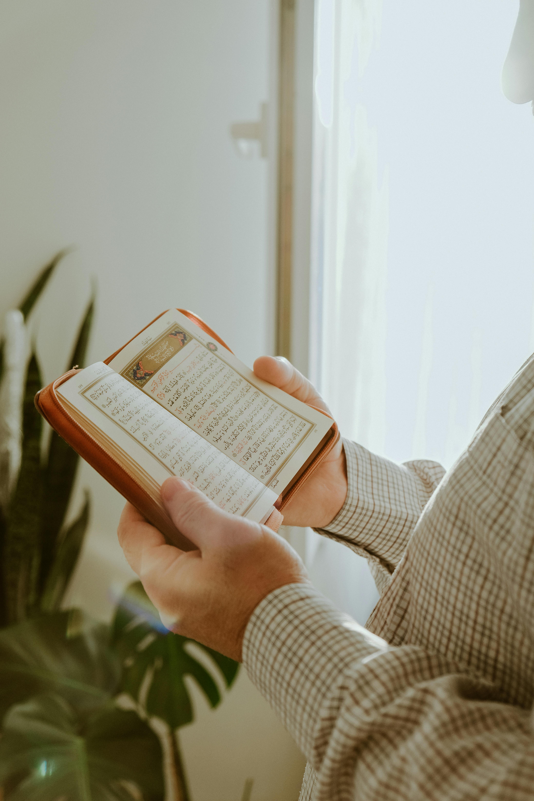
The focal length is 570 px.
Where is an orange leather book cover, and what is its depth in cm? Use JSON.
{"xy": [119, 470], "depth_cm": 34.1}
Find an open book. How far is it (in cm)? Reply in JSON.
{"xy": [189, 424], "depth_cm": 38.4}
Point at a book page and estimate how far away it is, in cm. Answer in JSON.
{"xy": [222, 399], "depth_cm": 40.2}
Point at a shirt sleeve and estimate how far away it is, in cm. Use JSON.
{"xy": [381, 505], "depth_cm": 46.2}
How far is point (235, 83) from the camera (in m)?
0.827
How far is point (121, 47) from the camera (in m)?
0.724
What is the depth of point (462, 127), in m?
0.473
